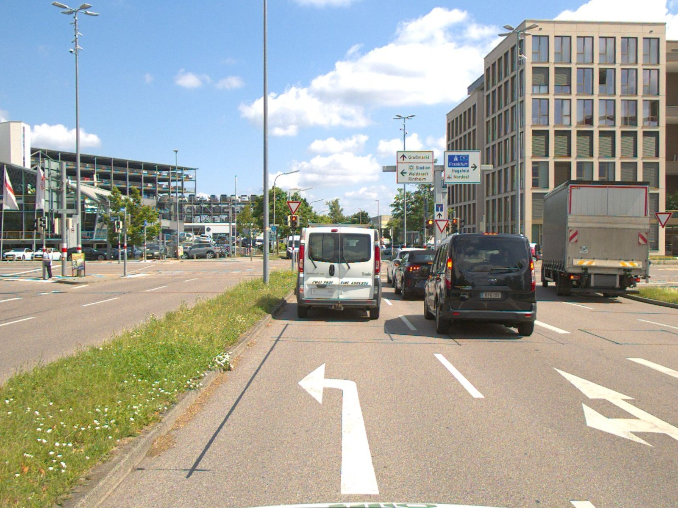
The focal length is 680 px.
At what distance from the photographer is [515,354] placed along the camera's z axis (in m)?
10.2

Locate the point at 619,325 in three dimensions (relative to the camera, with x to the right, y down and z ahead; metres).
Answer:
(5.98, 1.46, 14.53)

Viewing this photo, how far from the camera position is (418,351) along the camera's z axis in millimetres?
10644

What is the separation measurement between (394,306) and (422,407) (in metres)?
12.1

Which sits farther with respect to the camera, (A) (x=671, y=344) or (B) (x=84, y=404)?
(A) (x=671, y=344)

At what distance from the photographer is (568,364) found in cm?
948

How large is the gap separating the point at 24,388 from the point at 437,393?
13.6 ft

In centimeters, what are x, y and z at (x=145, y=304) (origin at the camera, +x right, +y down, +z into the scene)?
(-541, 134, 1916)

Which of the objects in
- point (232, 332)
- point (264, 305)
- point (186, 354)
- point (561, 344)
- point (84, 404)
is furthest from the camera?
point (264, 305)

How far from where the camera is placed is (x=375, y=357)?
9942 mm

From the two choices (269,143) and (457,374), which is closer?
(457,374)

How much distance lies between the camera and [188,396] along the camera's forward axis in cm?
658

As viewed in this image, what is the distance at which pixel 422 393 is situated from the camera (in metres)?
7.37

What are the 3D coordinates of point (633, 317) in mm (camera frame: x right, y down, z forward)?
(7176, 1476, 16617)

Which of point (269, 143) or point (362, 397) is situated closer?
point (362, 397)

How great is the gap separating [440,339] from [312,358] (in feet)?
10.4

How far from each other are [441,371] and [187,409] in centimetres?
368

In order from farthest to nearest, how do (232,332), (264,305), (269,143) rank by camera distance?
(269,143)
(264,305)
(232,332)

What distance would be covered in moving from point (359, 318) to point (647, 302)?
11776mm

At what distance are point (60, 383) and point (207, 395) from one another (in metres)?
1.43

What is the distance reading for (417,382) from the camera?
26.3ft

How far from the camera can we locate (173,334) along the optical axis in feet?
32.0

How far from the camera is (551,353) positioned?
34.6 feet
